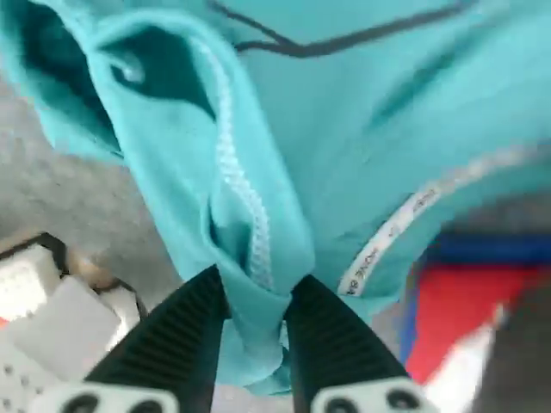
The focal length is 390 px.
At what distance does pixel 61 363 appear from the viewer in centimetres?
19.3

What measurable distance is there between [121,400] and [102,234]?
0.169 meters

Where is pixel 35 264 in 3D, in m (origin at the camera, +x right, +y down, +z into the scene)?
(-0.144, 0.033, 0.225)

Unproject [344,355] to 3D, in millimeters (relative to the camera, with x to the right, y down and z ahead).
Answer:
(14, 35, 90)

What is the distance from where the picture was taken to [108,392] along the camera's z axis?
0.240ft

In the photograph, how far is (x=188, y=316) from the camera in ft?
0.334

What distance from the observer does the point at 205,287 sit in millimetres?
114

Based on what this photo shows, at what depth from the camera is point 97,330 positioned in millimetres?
218

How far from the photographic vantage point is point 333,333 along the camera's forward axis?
9.9cm

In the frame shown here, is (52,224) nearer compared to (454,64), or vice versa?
(454,64)

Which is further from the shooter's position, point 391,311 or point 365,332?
point 391,311

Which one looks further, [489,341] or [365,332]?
[489,341]

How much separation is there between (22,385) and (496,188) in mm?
223

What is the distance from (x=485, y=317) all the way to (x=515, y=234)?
50 millimetres

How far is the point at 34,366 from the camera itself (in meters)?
0.182

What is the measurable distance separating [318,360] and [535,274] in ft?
0.433

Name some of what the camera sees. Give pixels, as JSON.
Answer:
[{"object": "teal shirt", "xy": [345, 129]}]

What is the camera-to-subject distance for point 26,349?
185 mm
